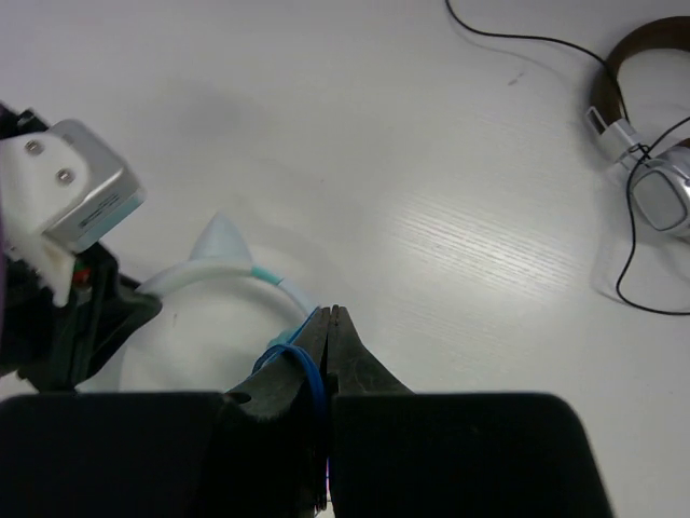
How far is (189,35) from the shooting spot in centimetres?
41.8

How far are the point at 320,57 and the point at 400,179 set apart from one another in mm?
144

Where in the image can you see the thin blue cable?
(313, 378)

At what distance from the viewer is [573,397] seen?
360mm

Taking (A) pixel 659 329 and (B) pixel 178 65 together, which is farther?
(B) pixel 178 65

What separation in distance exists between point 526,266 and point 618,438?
6.38 inches

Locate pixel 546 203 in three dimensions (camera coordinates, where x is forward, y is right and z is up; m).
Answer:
(0.382, 0.179, 0.053)

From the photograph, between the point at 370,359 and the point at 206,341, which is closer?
the point at 370,359

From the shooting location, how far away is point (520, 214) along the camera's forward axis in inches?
15.03

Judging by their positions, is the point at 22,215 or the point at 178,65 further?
the point at 178,65

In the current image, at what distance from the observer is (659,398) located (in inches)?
14.03

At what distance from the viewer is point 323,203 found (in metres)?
0.391

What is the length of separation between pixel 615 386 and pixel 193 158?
428 millimetres

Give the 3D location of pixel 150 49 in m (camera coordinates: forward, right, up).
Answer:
(0.418, -0.195, 0.211)

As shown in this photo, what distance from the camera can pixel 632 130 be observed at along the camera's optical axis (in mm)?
346

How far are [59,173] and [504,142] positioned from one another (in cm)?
35.0

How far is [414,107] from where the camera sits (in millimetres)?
399

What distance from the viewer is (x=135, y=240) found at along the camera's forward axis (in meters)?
0.394
